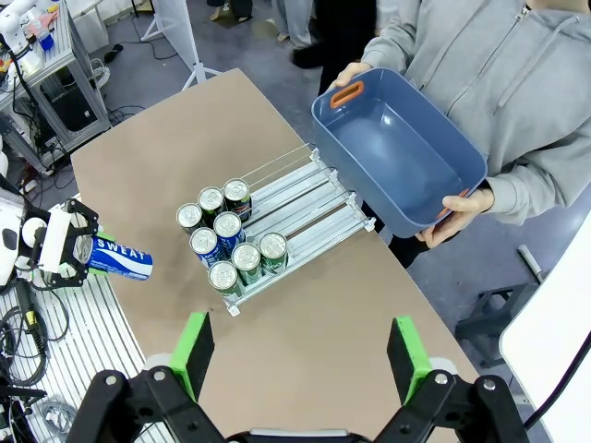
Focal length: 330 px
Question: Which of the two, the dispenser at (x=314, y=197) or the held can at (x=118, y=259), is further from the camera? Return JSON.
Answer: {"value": "dispenser"}

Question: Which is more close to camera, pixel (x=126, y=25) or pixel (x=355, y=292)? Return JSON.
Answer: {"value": "pixel (x=355, y=292)"}

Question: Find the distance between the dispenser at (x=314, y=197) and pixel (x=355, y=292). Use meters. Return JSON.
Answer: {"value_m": 0.242}

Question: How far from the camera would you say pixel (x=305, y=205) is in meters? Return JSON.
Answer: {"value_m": 0.777}

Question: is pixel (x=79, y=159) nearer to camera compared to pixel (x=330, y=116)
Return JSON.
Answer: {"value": false}

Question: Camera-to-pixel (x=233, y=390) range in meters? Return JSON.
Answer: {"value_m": 0.620}

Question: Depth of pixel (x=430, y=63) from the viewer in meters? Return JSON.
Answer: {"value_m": 0.541}

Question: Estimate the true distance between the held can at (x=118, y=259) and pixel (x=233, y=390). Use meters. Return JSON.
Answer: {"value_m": 0.349}

